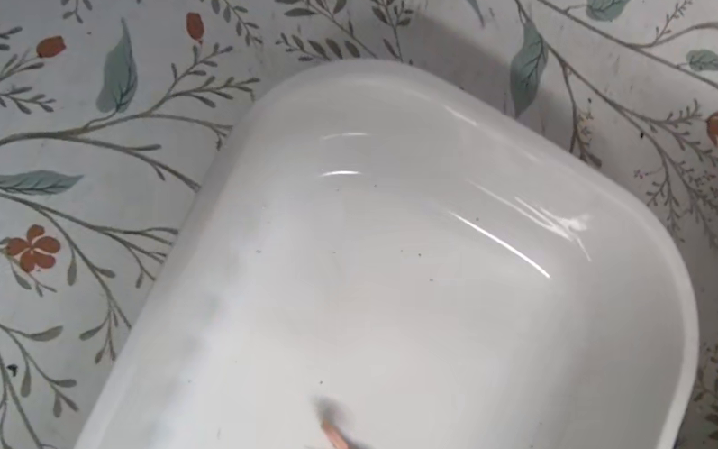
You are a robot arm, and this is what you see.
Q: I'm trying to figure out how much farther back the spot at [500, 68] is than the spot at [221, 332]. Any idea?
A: It's 0.036 metres deeper.
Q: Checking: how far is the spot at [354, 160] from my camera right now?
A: Around 0.234 metres.
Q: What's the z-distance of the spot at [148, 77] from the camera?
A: The depth is 0.242 metres.
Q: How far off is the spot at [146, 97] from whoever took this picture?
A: The depth is 0.241 metres.
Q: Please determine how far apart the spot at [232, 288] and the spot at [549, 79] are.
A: They're about 0.156 metres apart.
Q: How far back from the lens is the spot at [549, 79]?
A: It's 0.264 metres away.
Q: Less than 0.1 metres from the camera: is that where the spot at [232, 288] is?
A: No
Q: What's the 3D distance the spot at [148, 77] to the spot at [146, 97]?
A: 0.007 metres
